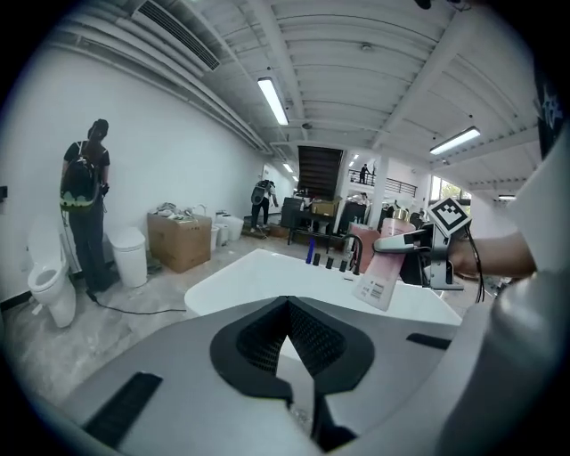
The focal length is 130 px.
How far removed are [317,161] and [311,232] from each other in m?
2.40

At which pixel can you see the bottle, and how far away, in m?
(385, 266), 0.215 m

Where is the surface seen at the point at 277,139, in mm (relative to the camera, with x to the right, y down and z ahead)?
(-198, -2612, 3491)

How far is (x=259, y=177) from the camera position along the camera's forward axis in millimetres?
4734

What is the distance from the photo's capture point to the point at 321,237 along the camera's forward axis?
3.30 meters

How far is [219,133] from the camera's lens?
2.45 metres

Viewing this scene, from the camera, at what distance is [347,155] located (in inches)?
127.42

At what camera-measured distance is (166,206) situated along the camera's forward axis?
65.22 inches

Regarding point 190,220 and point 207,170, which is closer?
point 190,220

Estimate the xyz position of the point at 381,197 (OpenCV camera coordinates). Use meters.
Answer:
(2.481, -0.814, 2.956)

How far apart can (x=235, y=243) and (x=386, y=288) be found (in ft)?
9.40

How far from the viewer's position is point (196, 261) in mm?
1640

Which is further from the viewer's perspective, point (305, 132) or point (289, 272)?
point (305, 132)

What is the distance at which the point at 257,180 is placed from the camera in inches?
181.91

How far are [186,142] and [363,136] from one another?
3.87 metres

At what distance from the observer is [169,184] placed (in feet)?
5.72

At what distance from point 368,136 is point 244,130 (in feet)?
9.87

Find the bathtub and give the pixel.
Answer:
[259, 272]

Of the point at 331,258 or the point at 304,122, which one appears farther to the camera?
the point at 304,122
